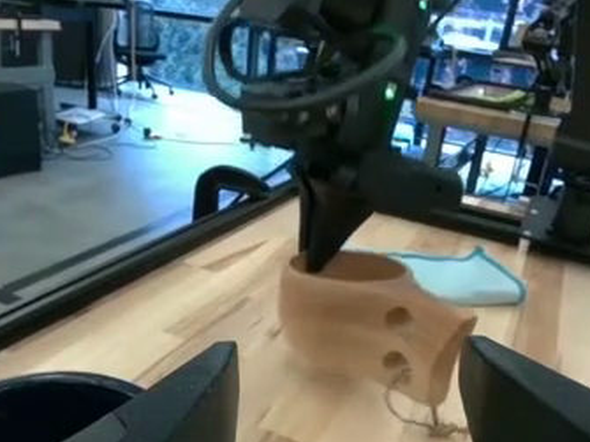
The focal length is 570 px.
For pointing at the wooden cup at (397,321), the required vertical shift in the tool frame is down.
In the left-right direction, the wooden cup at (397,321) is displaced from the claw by 5.3cm right.
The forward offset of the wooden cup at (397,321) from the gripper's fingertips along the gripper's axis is 22.8cm.
